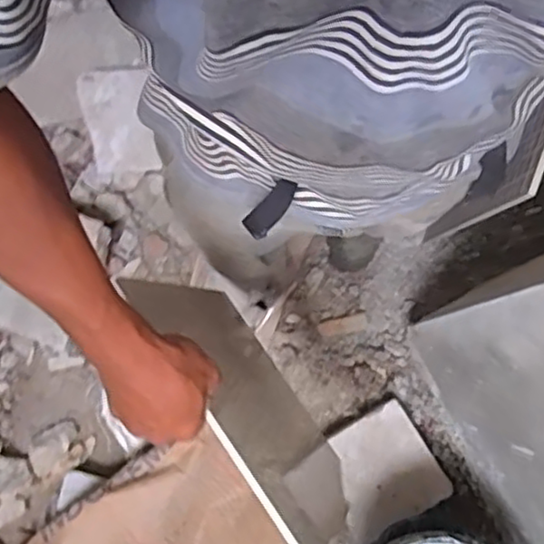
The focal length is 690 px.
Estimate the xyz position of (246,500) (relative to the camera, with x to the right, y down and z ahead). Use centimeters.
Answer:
(-4.8, 43.0, 131.3)

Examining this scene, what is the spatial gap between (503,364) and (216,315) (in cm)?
60.4

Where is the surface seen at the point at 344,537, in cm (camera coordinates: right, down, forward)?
(12.9, 47.1, 124.3)

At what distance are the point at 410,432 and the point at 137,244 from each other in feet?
2.19

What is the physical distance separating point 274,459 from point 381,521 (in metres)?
0.22

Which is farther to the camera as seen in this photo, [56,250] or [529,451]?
[529,451]

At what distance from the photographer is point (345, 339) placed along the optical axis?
1.34 metres

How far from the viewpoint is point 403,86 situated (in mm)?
360

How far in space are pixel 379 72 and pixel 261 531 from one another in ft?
3.62

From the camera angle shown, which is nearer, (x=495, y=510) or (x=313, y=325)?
(x=495, y=510)

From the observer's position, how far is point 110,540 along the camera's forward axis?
126.3 centimetres

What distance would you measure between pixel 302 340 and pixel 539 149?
31.61 inches

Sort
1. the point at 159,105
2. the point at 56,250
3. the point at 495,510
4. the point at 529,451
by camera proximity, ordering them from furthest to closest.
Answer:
the point at 495,510, the point at 529,451, the point at 159,105, the point at 56,250

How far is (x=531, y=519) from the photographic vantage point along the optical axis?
3.376 feet

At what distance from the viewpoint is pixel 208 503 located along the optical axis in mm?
1321

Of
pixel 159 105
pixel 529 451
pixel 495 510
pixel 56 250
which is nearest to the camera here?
pixel 56 250

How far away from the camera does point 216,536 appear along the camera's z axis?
1.32 metres

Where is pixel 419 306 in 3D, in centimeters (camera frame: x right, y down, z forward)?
(28.9, 6.5, 134.3)

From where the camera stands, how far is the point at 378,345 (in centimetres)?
132.8

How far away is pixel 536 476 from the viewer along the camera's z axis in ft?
2.98

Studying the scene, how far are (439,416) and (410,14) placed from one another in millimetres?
1103

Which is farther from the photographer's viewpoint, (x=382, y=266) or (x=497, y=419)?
(x=382, y=266)

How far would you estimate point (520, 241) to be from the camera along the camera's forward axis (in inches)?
52.80
